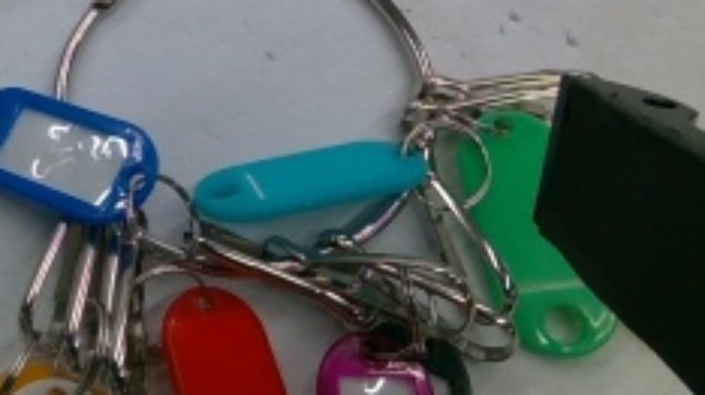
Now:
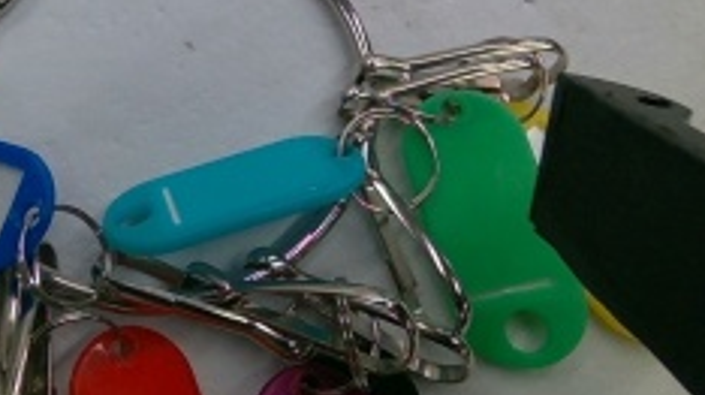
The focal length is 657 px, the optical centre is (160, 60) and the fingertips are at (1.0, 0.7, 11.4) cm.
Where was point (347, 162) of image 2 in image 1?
[410, 161]
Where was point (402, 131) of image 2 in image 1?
[457, 142]
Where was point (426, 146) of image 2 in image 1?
[480, 155]
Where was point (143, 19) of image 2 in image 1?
[229, 30]
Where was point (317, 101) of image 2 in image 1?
[382, 112]
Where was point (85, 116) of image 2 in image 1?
[177, 107]
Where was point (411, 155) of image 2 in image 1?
[465, 164]
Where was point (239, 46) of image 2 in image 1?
[314, 60]
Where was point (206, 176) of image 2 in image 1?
[282, 166]
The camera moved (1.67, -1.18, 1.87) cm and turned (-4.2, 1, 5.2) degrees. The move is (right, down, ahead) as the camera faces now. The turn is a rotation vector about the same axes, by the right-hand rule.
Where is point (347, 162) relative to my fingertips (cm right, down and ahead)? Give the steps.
Match in image 1: (410, 161)
Lens distortion: small
With the camera's turn undone = (410, 161) rotated by (4.2, -1, -5.2) degrees = (401, 90)
Parallax in y = 90 − 162 = -72 px
Pixels from centre = 90 − 60 = 30 px
Depth = (focal length × move down − pixels from centre × move ahead) / parallax = (657 × (-1.18) − 30 × 1.87) / (-72) = (-775.26 − 56.1) / (-72) = -831.36 / (-72) = 11.5 cm
Right of the camera = (x − centre x) × depth / focal length = (347 − 160) × 11.5 / 657 = 3.3 cm
Down from the camera = (y − centre y) × depth / focal length = (162 − 60) × 11.5 / 657 = 1.8 cm
From the fingertips = (right, down, depth) − fingertips = (3.3, 1.8, 11.5) − (1.0, 0.7, 11.4) = (2.3, 1.1, 0.1) cm
Would the fingertips close on that exact spot? maybe
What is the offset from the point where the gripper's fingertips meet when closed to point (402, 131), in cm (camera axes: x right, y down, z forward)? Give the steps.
Match in image 1: (457, 142)
Lens distortion: small
With the camera's turn undone = (457, 142) rotated by (4.2, -1, -5.2) degrees = (446, 67)
Parallax in y = 67 − 131 = -64 px
Pixels from centre = 67 − 60 = 7 px
Depth = (focal length × move down − pixels from centre × move ahead) / parallax = (657 × (-1.18) − 7 × 1.87) / (-64) = (-775.26 − 13.09) / (-64) = -788.35 / (-64) = 12.3 cm
Right of the camera = (x − centre x) × depth / focal length = (402 − 160) × 12.3 / 657 = 4.5 cm
Down from the camera = (y − centre y) × depth / focal length = (131 − 60) × 12.3 / 657 = 1.3 cm
From the fingertips = (right, down, depth) − fingertips = (4.5, 1.3, 12.3) − (1.0, 0.7, 11.4) = (3.5, 0.6, 0.9) cm
Would the fingertips close on that exact spot? maybe
